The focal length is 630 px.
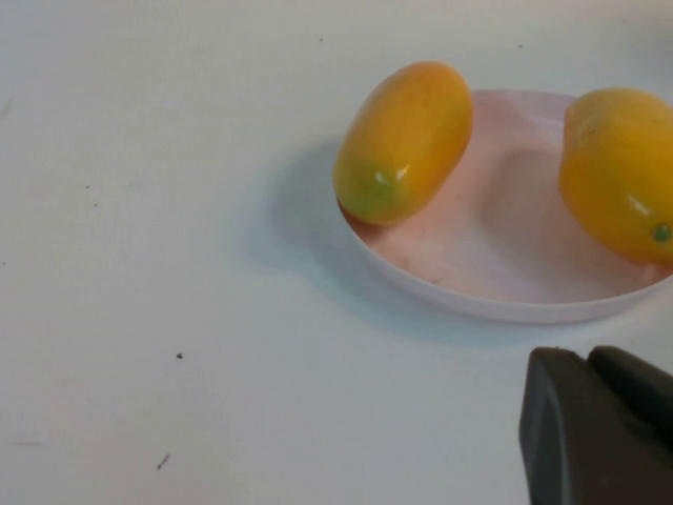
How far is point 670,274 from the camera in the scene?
271 millimetres

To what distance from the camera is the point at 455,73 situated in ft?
1.101

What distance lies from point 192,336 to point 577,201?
7.18 inches

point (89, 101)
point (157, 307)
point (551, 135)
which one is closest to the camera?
point (157, 307)

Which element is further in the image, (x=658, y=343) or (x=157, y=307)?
(x=157, y=307)

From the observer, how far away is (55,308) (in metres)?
0.311

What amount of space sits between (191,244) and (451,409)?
0.164 m

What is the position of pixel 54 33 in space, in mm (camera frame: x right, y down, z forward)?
(-247, -203, 569)

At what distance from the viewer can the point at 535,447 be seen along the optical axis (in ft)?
0.343

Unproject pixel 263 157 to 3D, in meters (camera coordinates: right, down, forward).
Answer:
(-0.043, -0.064, 0.391)

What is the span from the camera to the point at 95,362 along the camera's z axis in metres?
0.284

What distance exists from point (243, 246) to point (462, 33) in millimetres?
273

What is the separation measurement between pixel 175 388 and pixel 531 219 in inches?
7.47

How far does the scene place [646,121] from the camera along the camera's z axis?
27.5cm

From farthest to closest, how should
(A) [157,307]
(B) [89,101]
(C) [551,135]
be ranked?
(B) [89,101] → (C) [551,135] → (A) [157,307]

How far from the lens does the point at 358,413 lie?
0.816 ft

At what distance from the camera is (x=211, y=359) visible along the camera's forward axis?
0.910 feet

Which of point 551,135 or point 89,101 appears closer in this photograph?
point 551,135

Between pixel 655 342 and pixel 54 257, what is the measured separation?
11.50 inches

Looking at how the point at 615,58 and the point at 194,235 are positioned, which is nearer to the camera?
the point at 194,235

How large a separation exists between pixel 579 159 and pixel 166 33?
39.4cm

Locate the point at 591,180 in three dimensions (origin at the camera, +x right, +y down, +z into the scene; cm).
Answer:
(11.0, -3.4, 27.2)

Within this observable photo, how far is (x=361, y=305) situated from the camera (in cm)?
29.1
